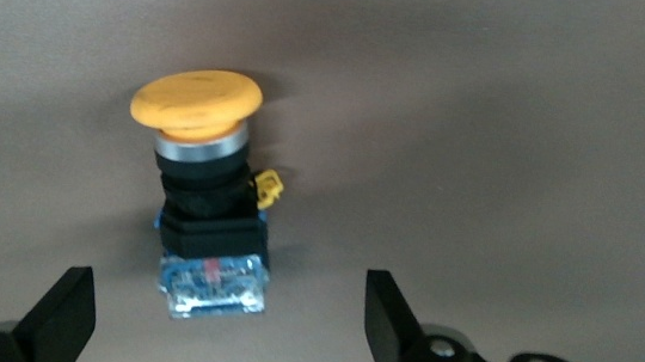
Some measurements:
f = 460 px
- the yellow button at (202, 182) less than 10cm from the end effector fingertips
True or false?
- True
